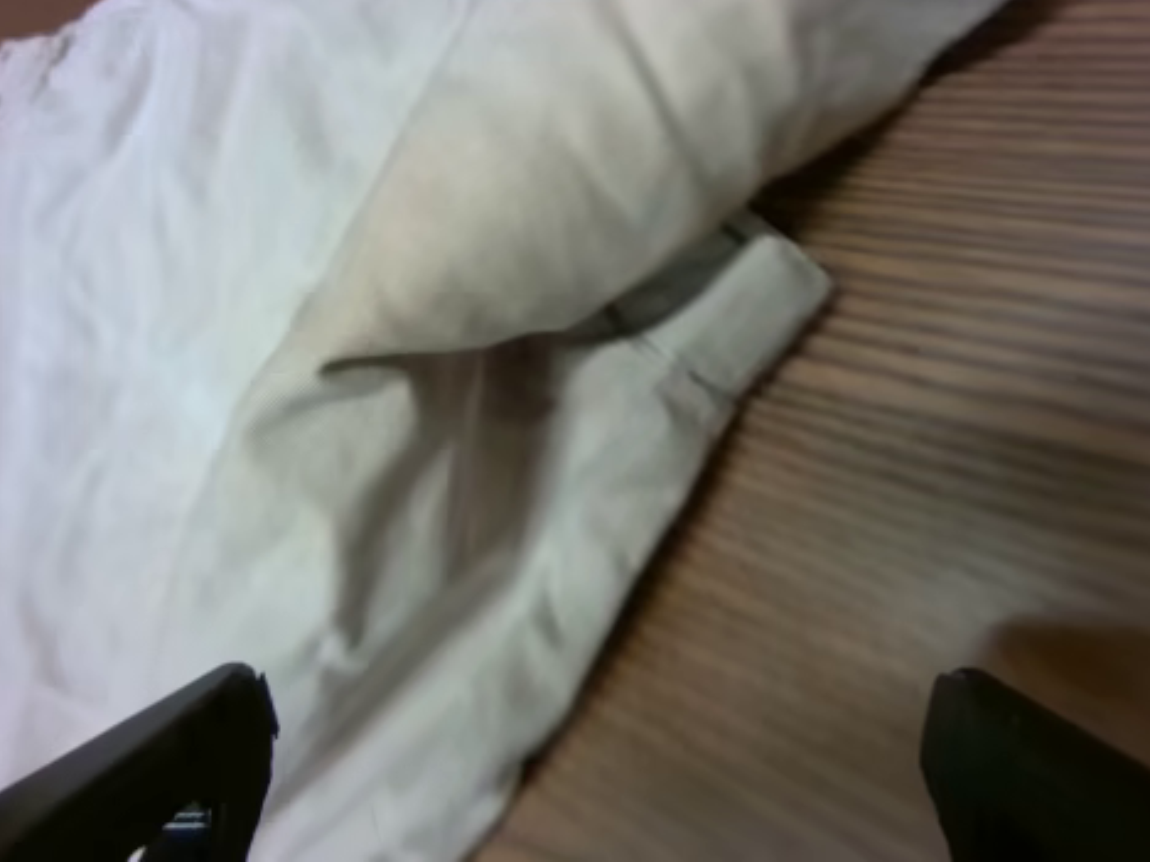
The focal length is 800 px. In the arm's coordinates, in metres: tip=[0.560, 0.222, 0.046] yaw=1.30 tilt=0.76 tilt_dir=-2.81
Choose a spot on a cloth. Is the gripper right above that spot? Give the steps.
Cloth: pixel (296, 386)
Going straight down, the gripper lands at: (745, 659)
Offset right in the picture ≈ -0.046 m
Offset up in the picture ≈ 0.042 m
Picture right, in the arm's axes = (cos(yaw), sin(yaw)) = (cos(1.30), sin(1.30)) = (0.267, 0.964)
Picture up, in the arm's axes = (-sin(yaw), cos(yaw)) = (-0.964, 0.267)
Move = offset right · picture right + offset up · picture up = -0.046 · (0.267, 0.964) + 0.042 · (-0.964, 0.267) = (-0.053, -0.033) m
Target = tip + move = (0.560, 0.222) + (-0.053, -0.033) = (0.507, 0.189) m
Length of the move = √((-0.053)² + (-0.033)²) = 0.062 m
Lined up (within 0.02 m)? 0.062 ≥ 0.02, so no
